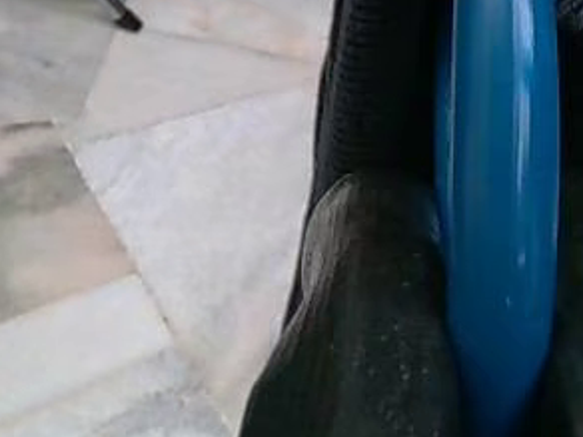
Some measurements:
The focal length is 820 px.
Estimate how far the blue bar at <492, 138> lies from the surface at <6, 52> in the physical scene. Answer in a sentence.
My estimate is 1270 mm.
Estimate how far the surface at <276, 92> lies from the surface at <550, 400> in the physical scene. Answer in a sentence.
My estimate is 1081 mm.
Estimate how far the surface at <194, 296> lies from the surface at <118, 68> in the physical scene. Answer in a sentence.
My estimate is 398 mm.
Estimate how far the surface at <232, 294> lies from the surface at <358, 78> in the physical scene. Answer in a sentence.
My estimate is 879 mm.
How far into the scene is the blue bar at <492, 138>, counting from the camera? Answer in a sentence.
Its depth is about 62 mm.
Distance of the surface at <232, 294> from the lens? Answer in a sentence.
It's roughly 964 mm from the lens.
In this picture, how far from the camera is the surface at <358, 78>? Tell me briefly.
94 mm, roughly.
